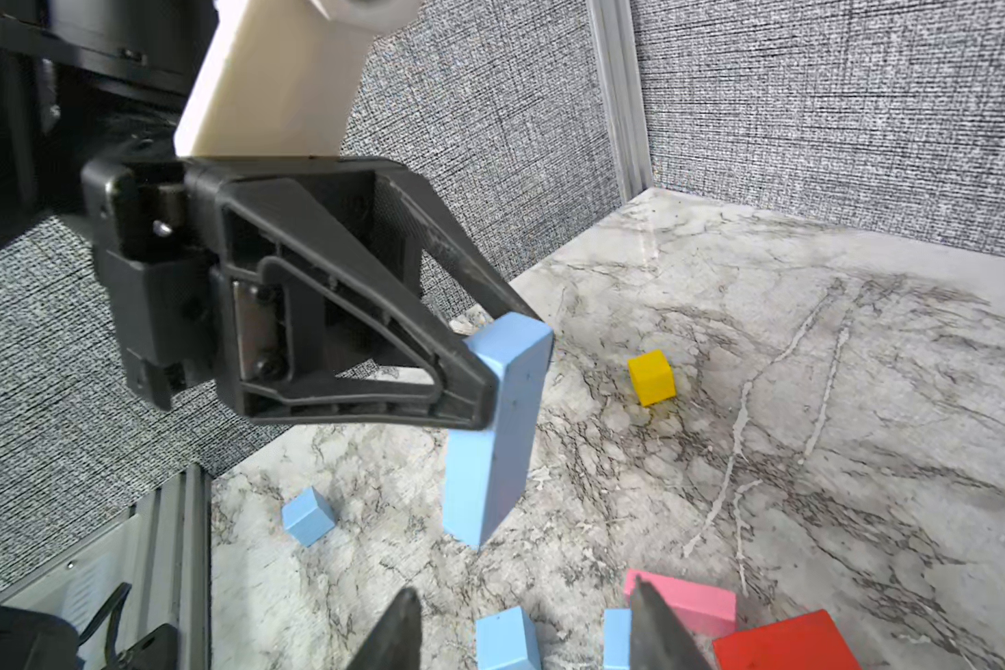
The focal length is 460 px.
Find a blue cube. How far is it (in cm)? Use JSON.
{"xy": [503, 633], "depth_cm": 28.2}
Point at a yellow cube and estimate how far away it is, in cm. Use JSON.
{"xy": [649, 368], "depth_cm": 40.7}
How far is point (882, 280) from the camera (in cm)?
43.2
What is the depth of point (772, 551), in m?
0.295
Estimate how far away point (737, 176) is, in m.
0.621
